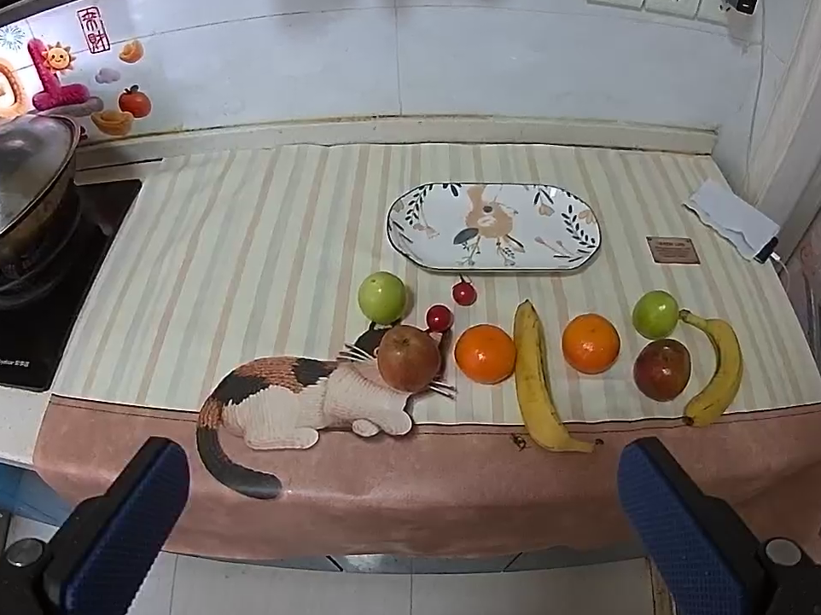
Prompt: How long is it, the patterned oval plate?
Response: Approx. 28.2 cm

Prompt: How far is the dark red apple seen at <664, 364> located from the banana seen at <541, 418>?
Response: Approx. 14.7 cm

Prompt: Which is further off, the patterned oval plate or the dark red apple seen at <664, 364>?
Response: The patterned oval plate

